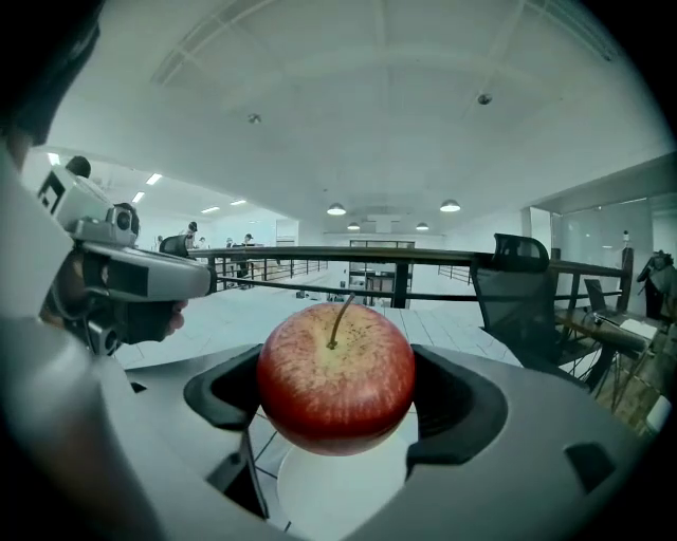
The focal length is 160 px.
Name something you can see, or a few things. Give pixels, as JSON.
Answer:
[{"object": "red apple", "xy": [335, 376]}, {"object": "white plate", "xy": [339, 495]}]

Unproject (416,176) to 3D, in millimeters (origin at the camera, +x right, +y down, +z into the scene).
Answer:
(2180, -2439, 3797)

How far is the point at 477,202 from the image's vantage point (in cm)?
329.2

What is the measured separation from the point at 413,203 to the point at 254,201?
511.8 cm

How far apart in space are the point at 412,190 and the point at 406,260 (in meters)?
4.827

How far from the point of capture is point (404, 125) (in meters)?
2.272

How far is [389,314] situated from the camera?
0.613 metres

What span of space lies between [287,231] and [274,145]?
10.520 ft

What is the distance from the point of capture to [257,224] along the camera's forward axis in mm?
5589

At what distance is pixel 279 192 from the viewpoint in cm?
391.1

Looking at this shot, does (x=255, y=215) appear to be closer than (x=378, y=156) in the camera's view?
No

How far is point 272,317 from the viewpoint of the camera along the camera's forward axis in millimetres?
545

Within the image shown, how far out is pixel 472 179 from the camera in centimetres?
326.7

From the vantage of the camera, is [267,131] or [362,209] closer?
[267,131]

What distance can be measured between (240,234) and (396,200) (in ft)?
19.640

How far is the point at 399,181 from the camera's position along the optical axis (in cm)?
409.9

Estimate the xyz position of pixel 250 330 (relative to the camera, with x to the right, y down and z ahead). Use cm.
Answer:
(-26.9, 20.1, 43.5)

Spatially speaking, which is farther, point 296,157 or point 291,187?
point 291,187
